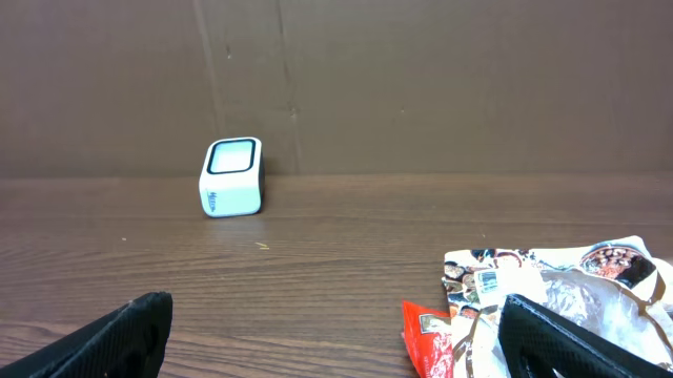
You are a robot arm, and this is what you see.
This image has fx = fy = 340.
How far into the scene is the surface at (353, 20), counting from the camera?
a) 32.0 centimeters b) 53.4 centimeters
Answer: b
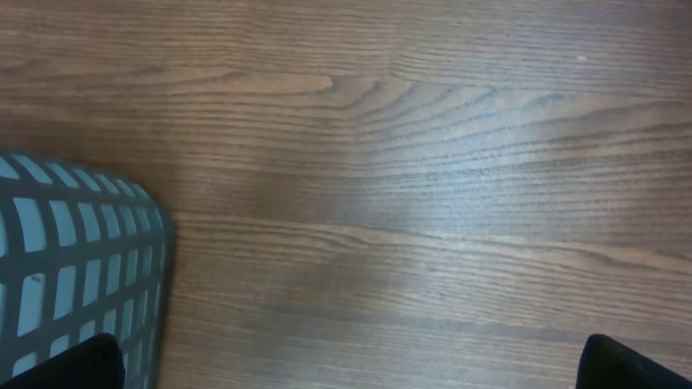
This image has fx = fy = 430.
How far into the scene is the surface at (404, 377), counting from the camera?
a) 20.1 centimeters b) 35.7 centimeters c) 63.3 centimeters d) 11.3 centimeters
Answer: b
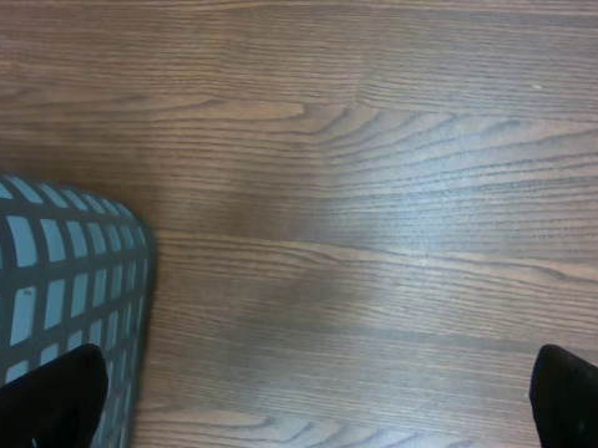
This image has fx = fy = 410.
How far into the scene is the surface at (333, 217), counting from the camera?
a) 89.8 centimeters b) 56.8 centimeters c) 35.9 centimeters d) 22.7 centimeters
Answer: c
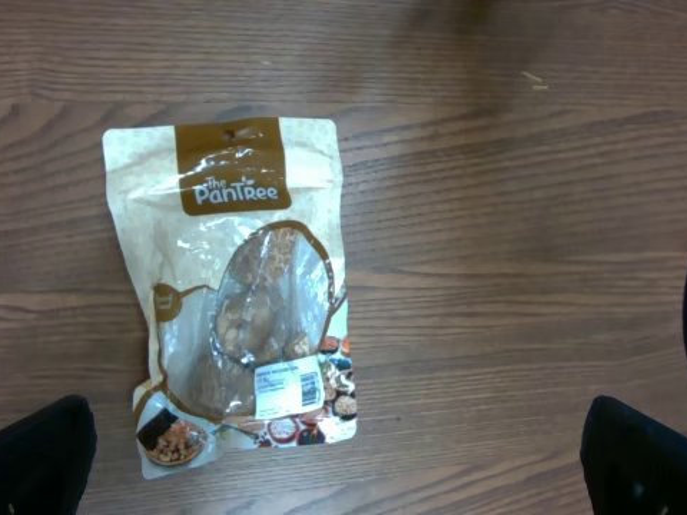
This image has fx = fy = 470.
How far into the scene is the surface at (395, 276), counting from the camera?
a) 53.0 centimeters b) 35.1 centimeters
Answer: b
